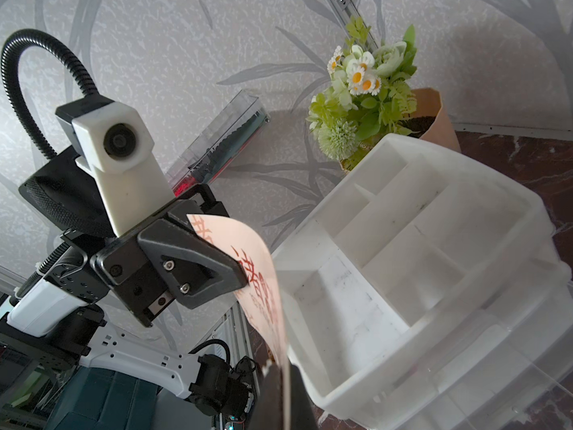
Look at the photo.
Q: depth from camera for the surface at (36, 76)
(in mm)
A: 562 millimeters
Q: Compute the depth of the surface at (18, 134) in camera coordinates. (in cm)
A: 58.6 centimeters
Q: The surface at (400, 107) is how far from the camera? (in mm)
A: 373 millimeters
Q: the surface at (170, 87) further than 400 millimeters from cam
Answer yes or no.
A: Yes
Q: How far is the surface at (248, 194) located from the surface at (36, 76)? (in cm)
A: 51.3 centimeters
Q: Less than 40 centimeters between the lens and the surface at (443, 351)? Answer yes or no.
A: Yes
